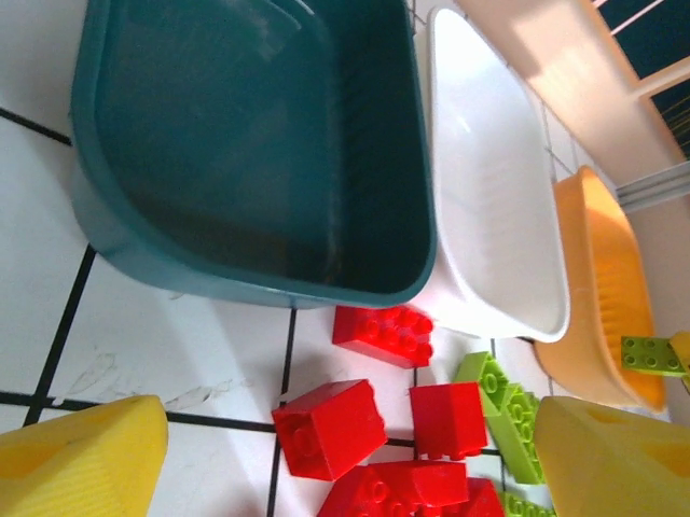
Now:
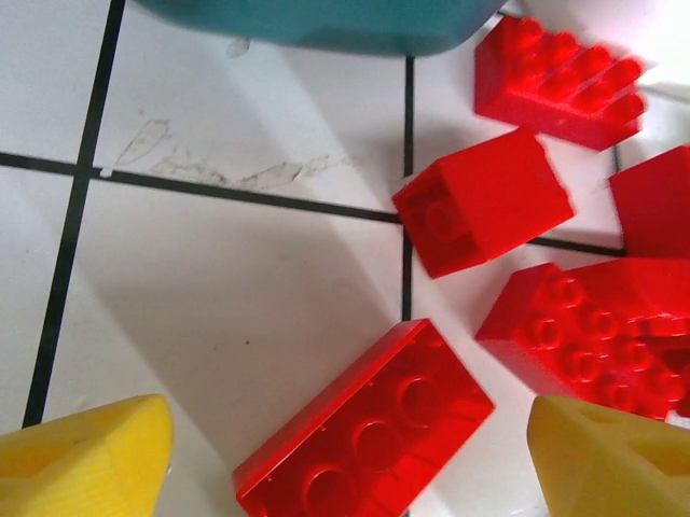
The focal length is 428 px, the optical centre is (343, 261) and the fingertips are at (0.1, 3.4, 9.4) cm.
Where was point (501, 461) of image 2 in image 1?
out of view
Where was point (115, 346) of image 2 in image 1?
out of view
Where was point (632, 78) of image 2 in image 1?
[427, 332]
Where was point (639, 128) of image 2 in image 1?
[429, 361]
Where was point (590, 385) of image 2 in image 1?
out of view
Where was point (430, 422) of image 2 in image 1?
out of view
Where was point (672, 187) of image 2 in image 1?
[442, 408]
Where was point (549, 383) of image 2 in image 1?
out of view
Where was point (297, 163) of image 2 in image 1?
[208, 387]
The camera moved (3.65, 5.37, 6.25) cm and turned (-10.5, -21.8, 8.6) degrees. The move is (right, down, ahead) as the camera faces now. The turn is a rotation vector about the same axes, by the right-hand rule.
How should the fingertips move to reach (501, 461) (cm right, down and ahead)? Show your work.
Same point in image 1: out of view, so can't triangulate
Estimated depth ≈ 13.8 cm
Right of the camera = (x − centre x) × depth ÷ focal length = (501 − 343) × 13.8 ÷ 428 = 5.1 cm
Down from the camera = (y − centre y) × depth ÷ focal length = (461 − 261) × 13.8 ÷ 428 = 6.4 cm
Offset = (right, down, depth) − fingertips = (5.1, 6.4, 13.8) − (0.1, 3.4, 9.4) = (5.0, 3.0, 4.4) cm
Between the fingers? no
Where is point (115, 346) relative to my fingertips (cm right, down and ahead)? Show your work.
Same point in image 1: out of view, so can't triangulate
Estimated depth ≈ 11.1 cm
Right of the camera = (x − centre x) × depth ÷ focal length = (115 − 343) × 11.1 ÷ 428 = -5.9 cm
Down from the camera = (y − centre y) × depth ÷ focal length = (346 − 261) × 11.1 ÷ 428 = 2.2 cm
Offset = (right, down, depth) − fingertips = (-5.9, 2.2, 11.1) − (0.1, 3.4, 9.4) = (-6.0, -1.2, 1.7) cm
Between the fingers? no
